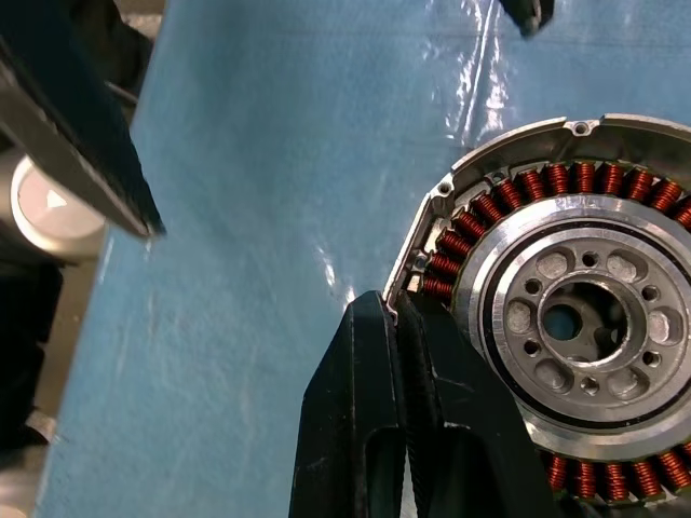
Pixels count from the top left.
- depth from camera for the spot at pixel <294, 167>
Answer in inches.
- 6.1 in
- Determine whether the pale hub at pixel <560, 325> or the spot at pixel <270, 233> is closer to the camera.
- the pale hub at pixel <560, 325>
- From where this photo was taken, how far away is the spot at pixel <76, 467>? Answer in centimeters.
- 16.2 cm
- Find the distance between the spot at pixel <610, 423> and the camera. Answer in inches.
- 3.6 in
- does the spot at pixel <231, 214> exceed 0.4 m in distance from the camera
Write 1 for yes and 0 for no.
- 0
